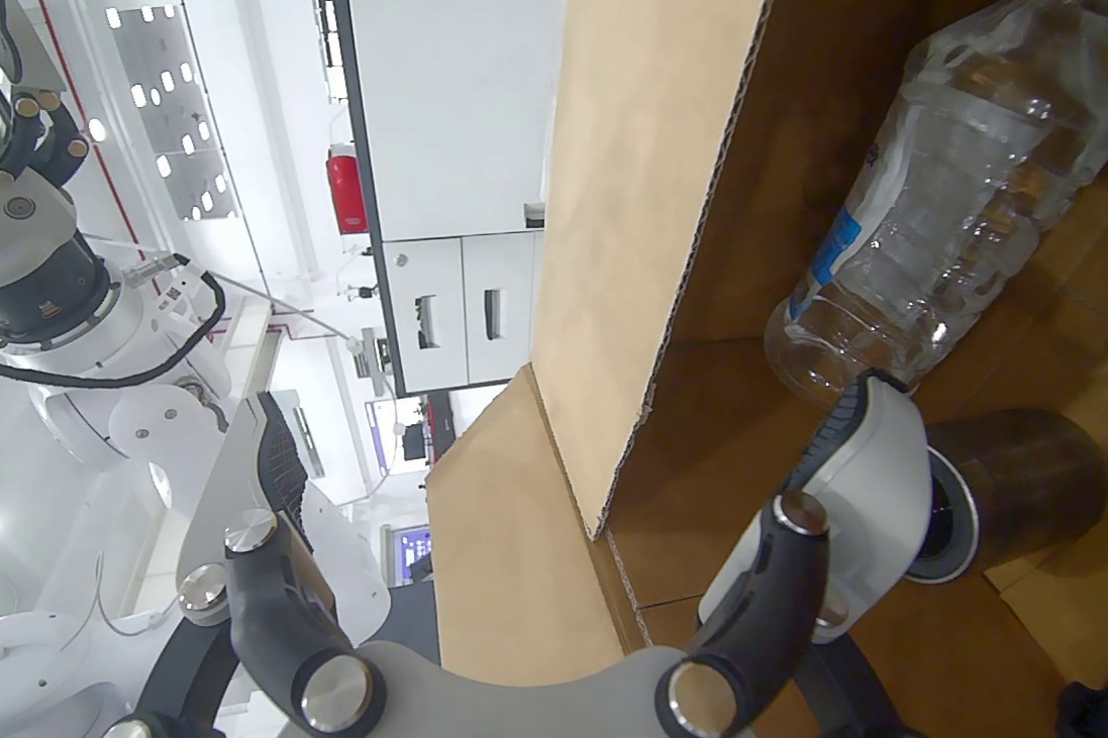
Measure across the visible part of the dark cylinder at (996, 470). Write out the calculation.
Real span ≈ 4.7 cm
Edges: (985, 415), (1014, 556)
Span in the image = √((1014 − 985)² + (556 − 415)²) = 144 px
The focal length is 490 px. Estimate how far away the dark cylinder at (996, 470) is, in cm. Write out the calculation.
Depth = focal length × real span ÷ span in the image = 490 × 4.7 ÷ 144 = 16.0 cm
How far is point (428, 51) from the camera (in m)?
0.65
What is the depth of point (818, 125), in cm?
22.7
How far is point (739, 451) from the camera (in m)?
0.24
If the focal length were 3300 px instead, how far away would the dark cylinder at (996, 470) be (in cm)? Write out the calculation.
Depth = focal length × real span ÷ span in the image = 3300 × 4.7 ÷ 144 = 107.7 cm
